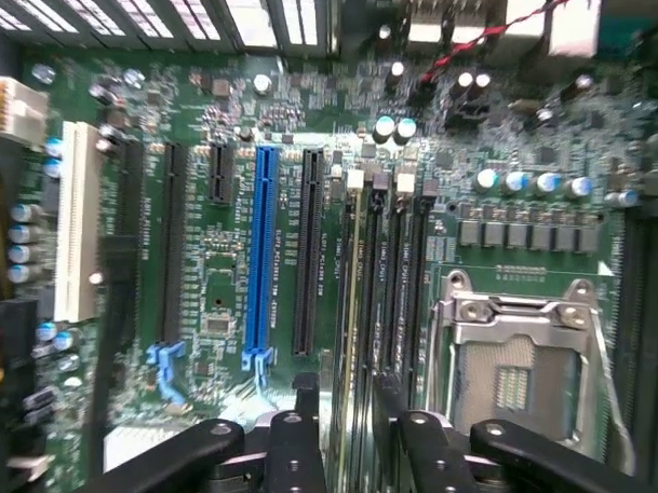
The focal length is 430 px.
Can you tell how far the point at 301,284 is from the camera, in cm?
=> 19.0 centimeters
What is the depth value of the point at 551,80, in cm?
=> 18.7 centimeters
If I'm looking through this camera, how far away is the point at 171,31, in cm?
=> 17.6 centimeters
